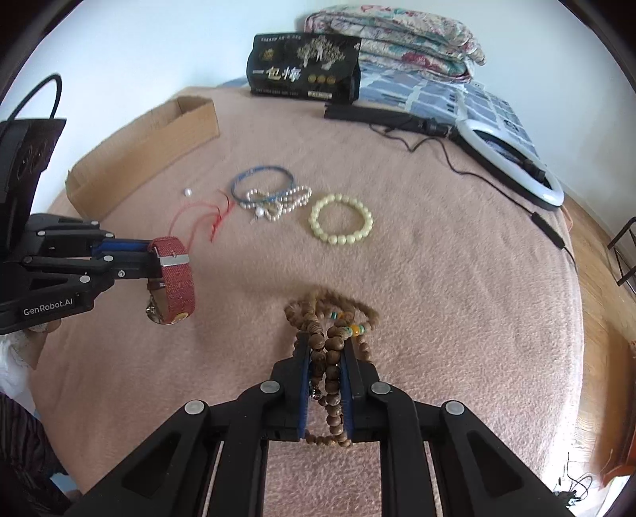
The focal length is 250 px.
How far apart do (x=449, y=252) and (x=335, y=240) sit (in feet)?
0.360

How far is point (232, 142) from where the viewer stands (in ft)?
1.010

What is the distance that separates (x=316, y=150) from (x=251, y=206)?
0.414 ft

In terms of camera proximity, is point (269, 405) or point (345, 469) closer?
point (269, 405)

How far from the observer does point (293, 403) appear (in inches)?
2.79

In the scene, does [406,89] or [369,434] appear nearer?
[369,434]

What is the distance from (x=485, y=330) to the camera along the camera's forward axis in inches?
6.64

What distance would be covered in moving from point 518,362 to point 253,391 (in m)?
0.214

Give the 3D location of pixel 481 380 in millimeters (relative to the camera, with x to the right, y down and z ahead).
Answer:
(126, 82, 148)

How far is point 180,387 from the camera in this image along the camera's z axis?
5.74 inches

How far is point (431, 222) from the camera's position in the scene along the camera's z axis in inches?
8.95

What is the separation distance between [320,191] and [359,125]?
186mm

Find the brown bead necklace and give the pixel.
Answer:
(329, 318)

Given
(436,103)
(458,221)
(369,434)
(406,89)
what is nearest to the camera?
(369,434)

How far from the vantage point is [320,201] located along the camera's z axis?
0.232 m

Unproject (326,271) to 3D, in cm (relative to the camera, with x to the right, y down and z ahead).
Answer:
(0.5, -0.4, 19.6)

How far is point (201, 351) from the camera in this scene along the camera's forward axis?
0.529ft

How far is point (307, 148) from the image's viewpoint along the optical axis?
0.292 m
